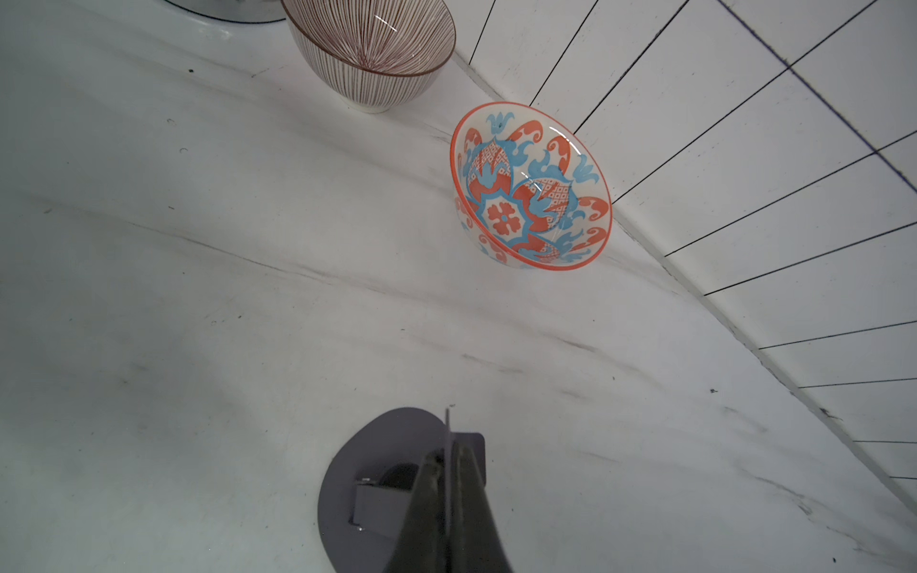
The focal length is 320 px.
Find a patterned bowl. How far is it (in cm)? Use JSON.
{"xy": [377, 48], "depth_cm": 25.9}
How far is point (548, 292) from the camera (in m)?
0.25
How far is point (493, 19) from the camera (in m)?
0.31
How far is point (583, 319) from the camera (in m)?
0.26
